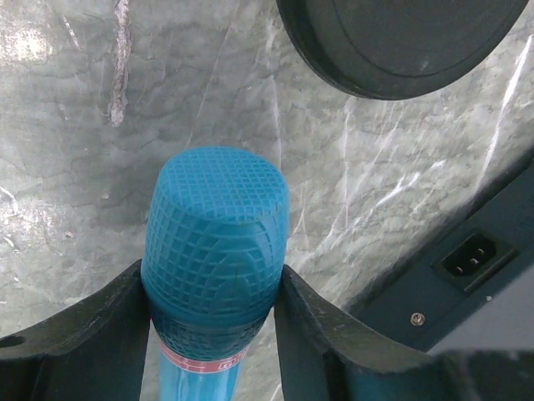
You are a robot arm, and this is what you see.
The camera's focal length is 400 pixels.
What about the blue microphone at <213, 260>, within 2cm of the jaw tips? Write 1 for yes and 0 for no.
0
